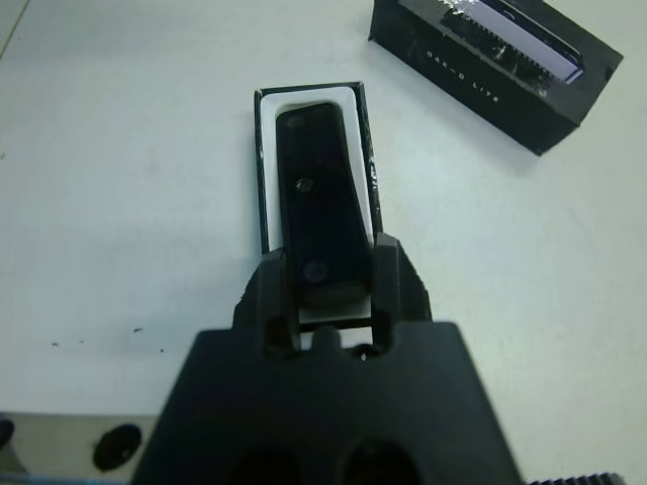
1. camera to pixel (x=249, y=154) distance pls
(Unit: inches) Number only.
5.8
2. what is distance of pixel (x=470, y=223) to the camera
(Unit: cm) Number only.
14.5
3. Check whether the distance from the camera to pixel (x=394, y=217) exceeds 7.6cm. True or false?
true
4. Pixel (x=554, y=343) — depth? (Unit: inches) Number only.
5.3
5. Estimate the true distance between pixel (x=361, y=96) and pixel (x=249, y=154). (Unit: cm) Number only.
6.0
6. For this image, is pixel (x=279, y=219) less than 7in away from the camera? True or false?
true
